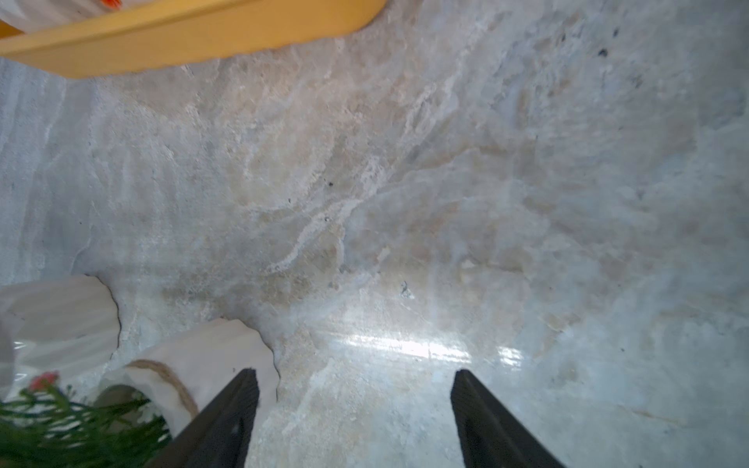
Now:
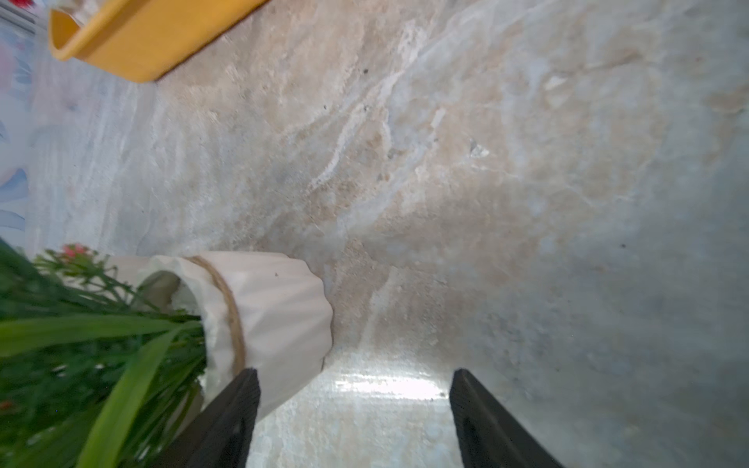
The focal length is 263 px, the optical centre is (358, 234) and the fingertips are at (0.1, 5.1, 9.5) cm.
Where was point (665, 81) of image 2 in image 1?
[530, 294]
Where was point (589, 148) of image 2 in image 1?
[477, 321]
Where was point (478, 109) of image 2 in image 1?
[413, 261]
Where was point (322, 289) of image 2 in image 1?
[271, 359]
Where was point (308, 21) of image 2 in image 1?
[281, 102]
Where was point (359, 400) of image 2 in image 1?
[294, 444]
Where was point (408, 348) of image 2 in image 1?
[334, 418]
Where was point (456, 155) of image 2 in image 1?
[391, 290]
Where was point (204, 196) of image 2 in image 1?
[158, 236]
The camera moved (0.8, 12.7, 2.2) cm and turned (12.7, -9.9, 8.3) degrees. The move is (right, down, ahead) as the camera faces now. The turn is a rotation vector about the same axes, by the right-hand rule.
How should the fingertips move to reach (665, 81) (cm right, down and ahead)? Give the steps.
Match in image 1: (530, 294)
Lens distortion: small
Without the rotation = (530, 294) rotated by (-12.7, 9.9, -8.3) degrees = (635, 338)
Shift in y = 338 - 81 = 257 px
Pixels from centre = 338 - 234 = 104 px
Depth = (focal length · move down - pixels from centre · move ahead) / shift = (263 · 12.7 - 104 · 2.2) / 257 = (3340.1 - 228.8) / 257 = 3111.3 / 257 = 12.1 cm
Right of the camera ≈ 14.2 cm
Down from the camera ≈ -6.5 cm
From the fingertips = (right, down, depth) - fingertips = (14.2, -6.5, 12.1) - (0.1, 5.1, 9.5) = (14.1, -11.6, 2.6) cm
Between the fingers? no
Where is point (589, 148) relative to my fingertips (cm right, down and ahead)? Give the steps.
Match in image 1: (477, 321)
Lens distortion: small
Without the rotation = (477, 321) rotated by (-12.7, 9.9, -8.3) degrees = (573, 380)
Shift in y = 380 - 148 = 232 px
Pixels from centre = 380 - 234 = 146 px
Depth = (focal length · move down - pixels from centre · move ahead) / shift = (263 · 12.7 - 146 · 2.2) / 232 = (3340.1 - 321.2) / 232 = 3018.9 / 232 = 13.0 cm
Right of the camera ≈ 11.5 cm
Down from the camera ≈ -4.0 cm
From the fingertips = (right, down, depth) - fingertips = (11.5, -4.0, 13.0) - (0.1, 5.1, 9.5) = (11.4, -9.1, 3.5) cm
Between the fingers? no
